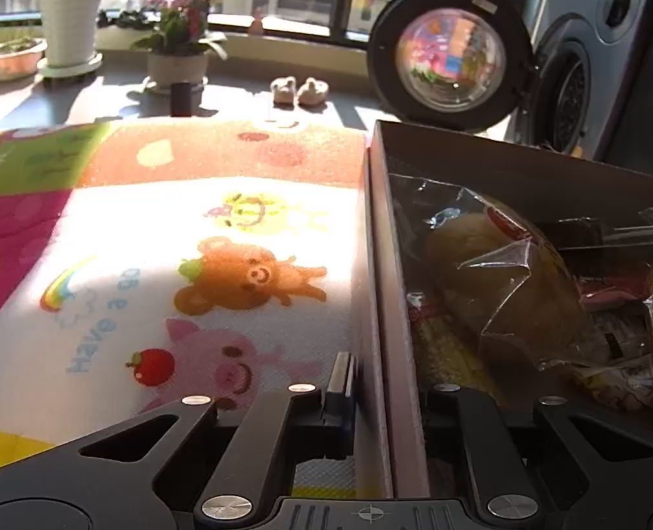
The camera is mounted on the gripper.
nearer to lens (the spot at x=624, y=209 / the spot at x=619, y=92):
the spot at x=624, y=209
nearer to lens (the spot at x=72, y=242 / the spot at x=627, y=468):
the spot at x=627, y=468
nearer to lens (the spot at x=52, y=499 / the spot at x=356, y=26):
the spot at x=52, y=499
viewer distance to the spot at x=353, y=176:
30.7 centimeters
